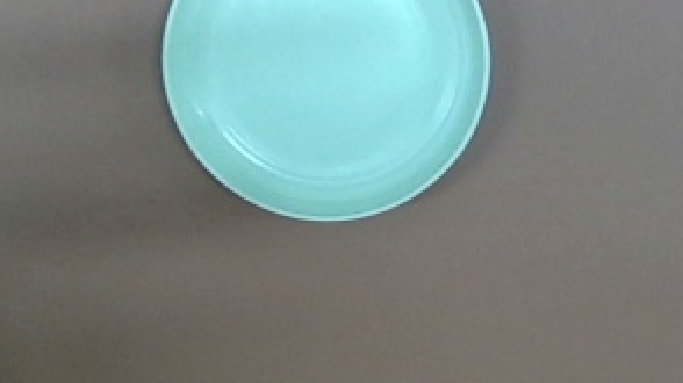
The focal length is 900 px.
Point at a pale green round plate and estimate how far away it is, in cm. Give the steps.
Location: (324, 42)
Edge pixels: (163, 60), (489, 60)
Apparent size = 489 − 163 = 326 px
Real size ≈ 19.8 cm
Depth = focal length × real size ÷ apparent size = 900 × 19.8 ÷ 326 = 54.7 cm
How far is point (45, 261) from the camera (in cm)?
60.4
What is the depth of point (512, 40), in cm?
56.3
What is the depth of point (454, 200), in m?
0.590
